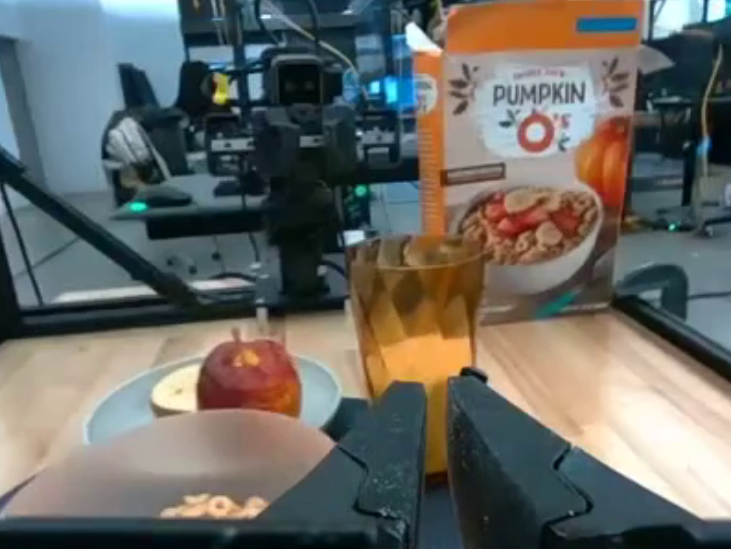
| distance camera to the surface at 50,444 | 47.9 cm |
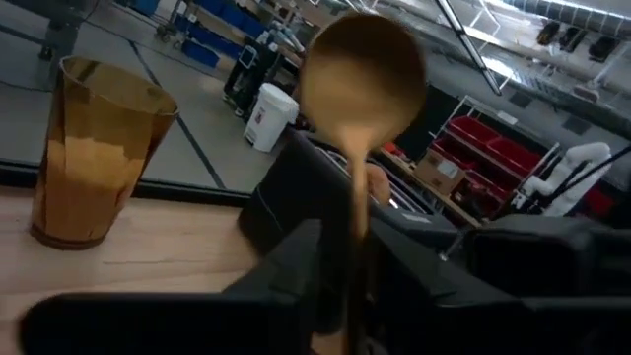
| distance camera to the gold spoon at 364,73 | 12.1 cm |
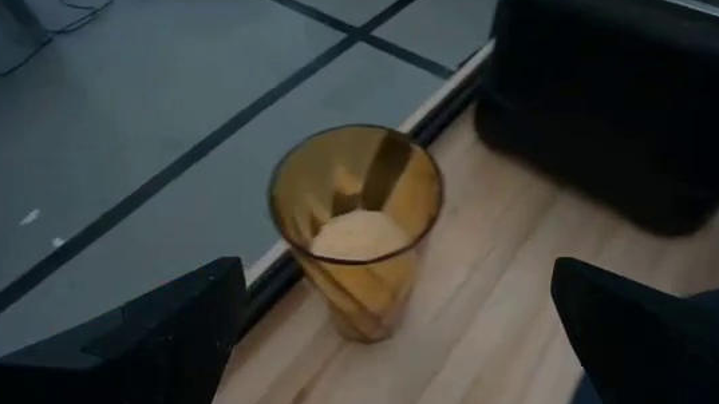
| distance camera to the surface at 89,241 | 147.2 cm |
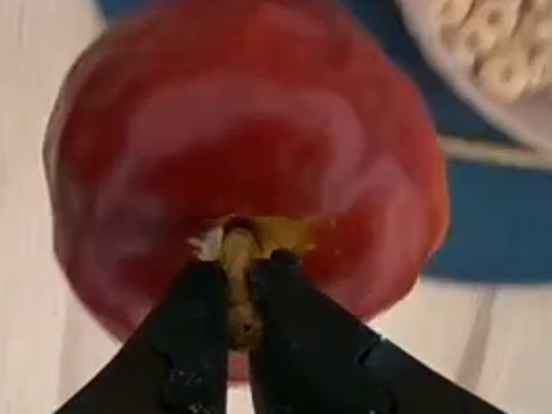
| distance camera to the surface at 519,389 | 33.8 cm |
